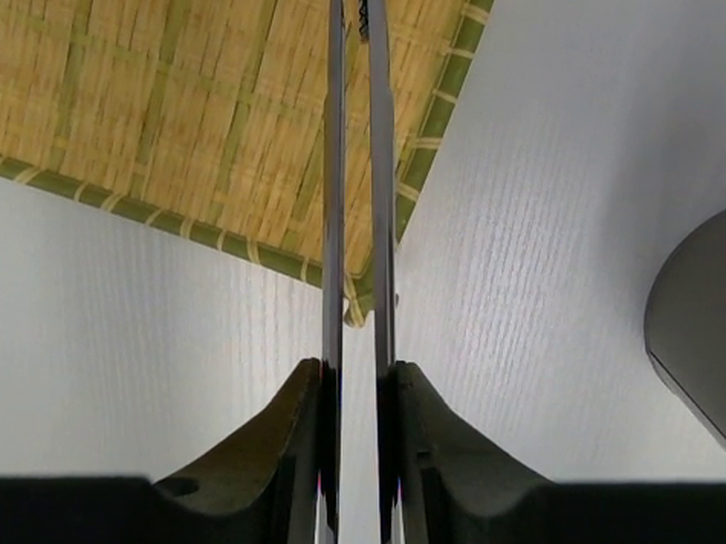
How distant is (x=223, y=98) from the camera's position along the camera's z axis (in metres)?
0.241

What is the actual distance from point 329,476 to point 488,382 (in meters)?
0.161

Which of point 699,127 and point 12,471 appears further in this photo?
point 12,471

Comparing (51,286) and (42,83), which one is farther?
(51,286)

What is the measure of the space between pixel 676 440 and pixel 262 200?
0.222 m

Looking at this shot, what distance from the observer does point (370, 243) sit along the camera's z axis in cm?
24.1

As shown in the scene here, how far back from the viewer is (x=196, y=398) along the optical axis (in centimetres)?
28.6

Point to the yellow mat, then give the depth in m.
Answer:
(155,93), 0.242 m

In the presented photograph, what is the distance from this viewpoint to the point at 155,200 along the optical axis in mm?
253

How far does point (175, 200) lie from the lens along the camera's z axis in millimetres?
252

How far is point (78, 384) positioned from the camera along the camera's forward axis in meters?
0.288

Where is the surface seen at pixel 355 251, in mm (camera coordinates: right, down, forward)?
(-3, -8, 243)

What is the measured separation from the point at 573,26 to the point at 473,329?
12.9cm

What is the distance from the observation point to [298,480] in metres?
0.082

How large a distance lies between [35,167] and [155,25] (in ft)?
0.252

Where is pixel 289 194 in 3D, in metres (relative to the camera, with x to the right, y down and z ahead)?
(-0.030, -0.031, 0.247)

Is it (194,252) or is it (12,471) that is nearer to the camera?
(194,252)

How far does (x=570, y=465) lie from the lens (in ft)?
0.930
